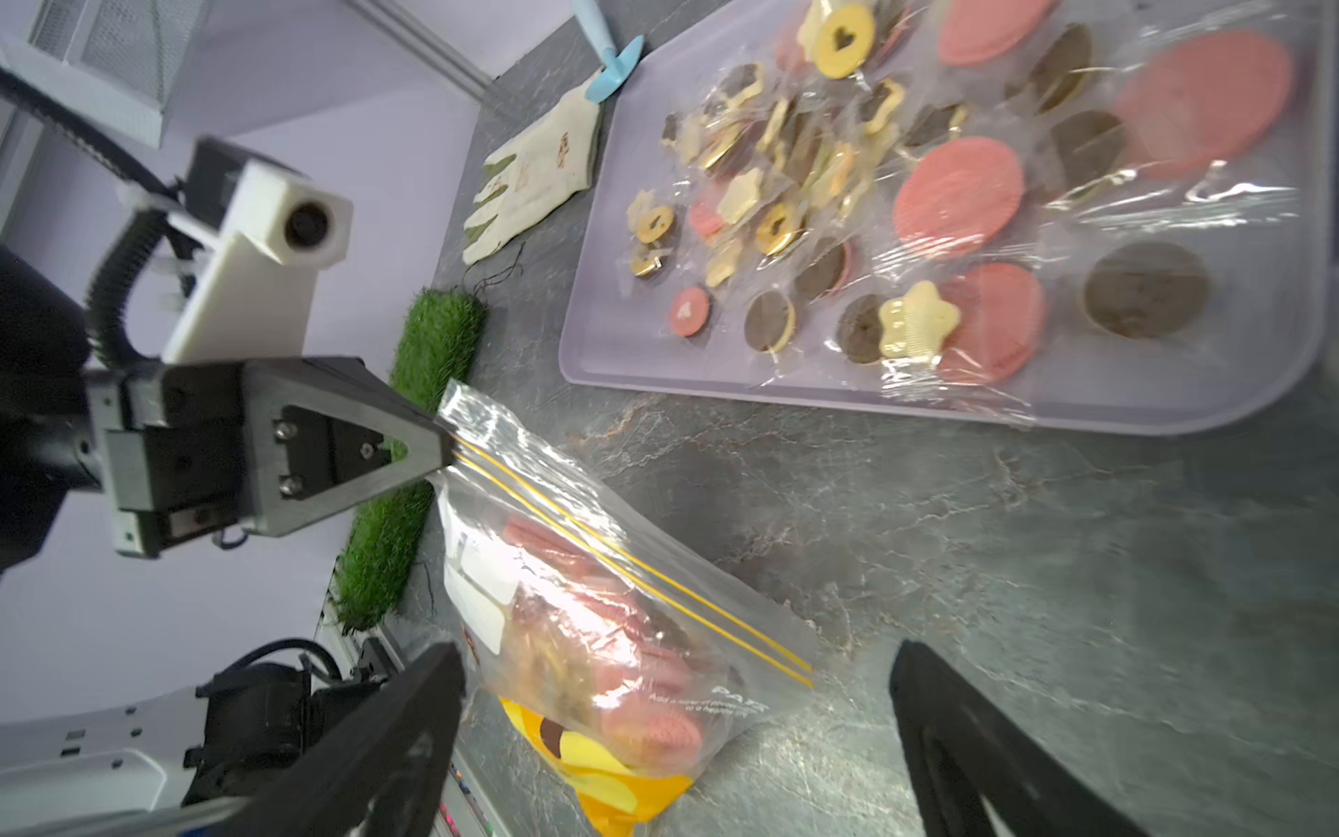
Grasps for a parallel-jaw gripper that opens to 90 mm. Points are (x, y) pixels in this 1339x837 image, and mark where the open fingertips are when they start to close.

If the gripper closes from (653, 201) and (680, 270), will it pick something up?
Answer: Yes

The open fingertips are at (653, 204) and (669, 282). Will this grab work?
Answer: Yes

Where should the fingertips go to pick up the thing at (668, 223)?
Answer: [[631, 292], [682, 199]]

